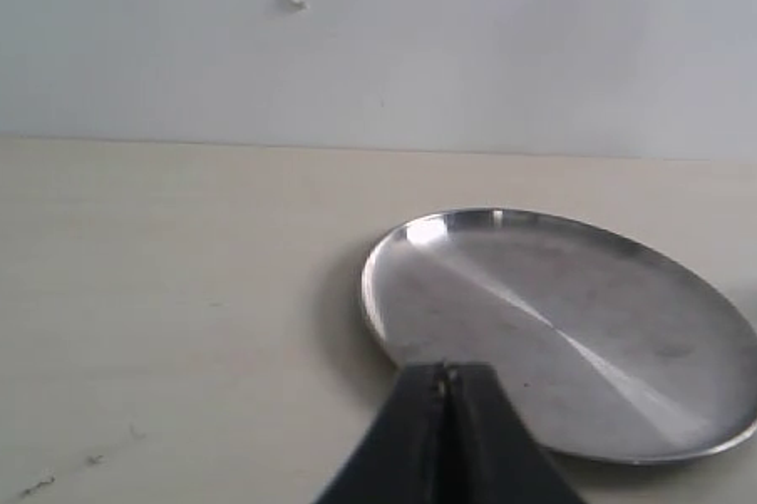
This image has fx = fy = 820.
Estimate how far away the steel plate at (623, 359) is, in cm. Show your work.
True span ~ 26.0 cm
Opposite edges: (389, 233), (752, 431)
Span in pixels = sqrt((752 - 389)**2 + (431 - 233)**2) = 413 px
Distance from the camera = focal length * true span / span in pixels = 820 * 26.0 / 413 = 51.6 cm
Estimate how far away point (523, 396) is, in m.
0.460
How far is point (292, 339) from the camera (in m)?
0.471
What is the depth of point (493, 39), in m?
0.715
